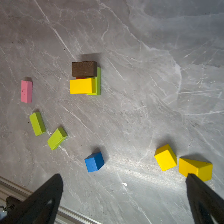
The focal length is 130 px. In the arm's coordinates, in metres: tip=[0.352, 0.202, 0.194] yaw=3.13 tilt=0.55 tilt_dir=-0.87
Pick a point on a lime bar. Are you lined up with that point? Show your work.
Lime bar: at (97, 83)
Spot straight below the gripper: (154, 129)
Gap right in the picture ~ -0.127 m
Gap up in the picture ~ 0.094 m
Picture right, in the arm's axes = (cos(yaw), sin(yaw)) = (cos(3.13), sin(3.13)) = (-1.000, 0.012)
Picture up, in the arm's axes = (-sin(yaw), cos(yaw)) = (-0.012, -1.000)
Move = gap right * picture right + gap up * picture up = -0.127 * (-1.000, 0.012) + 0.094 * (-0.012, -1.000) = (0.126, -0.096) m
Target = tip + move = (0.352, 0.202) + (0.126, -0.096) = (0.478, 0.106) m
Distance to move = sqrt(0.126**2 + (-0.096)**2) = 0.158 m
Lined up (within 0.02 m)? 0.158 >= 0.02, so no
